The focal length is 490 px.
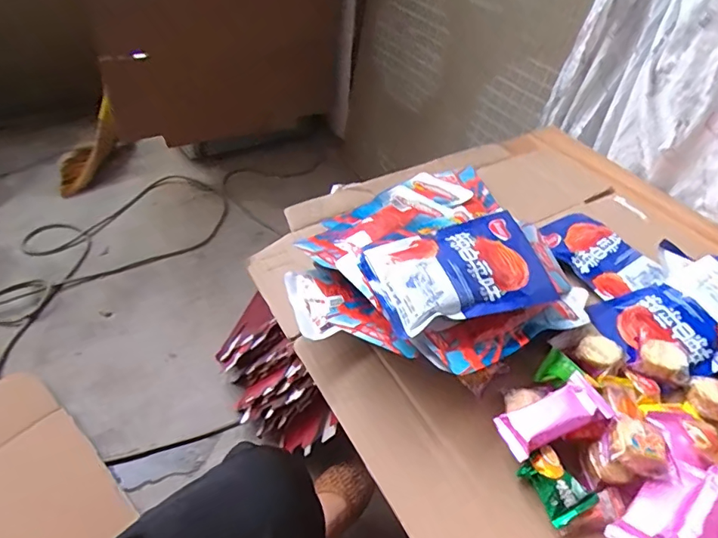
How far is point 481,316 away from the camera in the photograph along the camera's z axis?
48.7 centimetres

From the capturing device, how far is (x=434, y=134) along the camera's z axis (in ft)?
4.962

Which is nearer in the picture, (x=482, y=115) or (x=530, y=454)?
(x=530, y=454)

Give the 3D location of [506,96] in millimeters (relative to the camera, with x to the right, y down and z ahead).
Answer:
(300, -353, 999)

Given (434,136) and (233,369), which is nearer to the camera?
(233,369)

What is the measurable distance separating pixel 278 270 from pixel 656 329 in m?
0.434

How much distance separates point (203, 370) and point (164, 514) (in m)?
0.658

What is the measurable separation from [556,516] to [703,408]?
0.187 m

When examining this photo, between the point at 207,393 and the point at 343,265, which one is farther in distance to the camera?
the point at 207,393

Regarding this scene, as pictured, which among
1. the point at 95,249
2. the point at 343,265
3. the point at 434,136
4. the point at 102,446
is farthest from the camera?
the point at 434,136

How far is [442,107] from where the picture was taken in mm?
1488

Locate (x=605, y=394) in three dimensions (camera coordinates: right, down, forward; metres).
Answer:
(0.235, 0.119, 0.467)

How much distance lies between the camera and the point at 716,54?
0.637 m

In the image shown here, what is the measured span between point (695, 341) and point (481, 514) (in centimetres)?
29.5

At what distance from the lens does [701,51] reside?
0.650 meters

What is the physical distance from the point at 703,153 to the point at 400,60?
88.2cm

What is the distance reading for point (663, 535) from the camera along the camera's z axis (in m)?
0.360

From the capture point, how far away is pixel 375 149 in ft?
4.971

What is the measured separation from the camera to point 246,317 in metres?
1.096

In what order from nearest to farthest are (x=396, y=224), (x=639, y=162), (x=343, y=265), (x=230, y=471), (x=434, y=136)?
(x=230, y=471) < (x=343, y=265) < (x=396, y=224) < (x=639, y=162) < (x=434, y=136)

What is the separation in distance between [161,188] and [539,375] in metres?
1.321

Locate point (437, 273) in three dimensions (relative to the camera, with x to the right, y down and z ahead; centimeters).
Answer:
(7.8, 0.4, 48.2)

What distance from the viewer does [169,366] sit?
41.83 inches
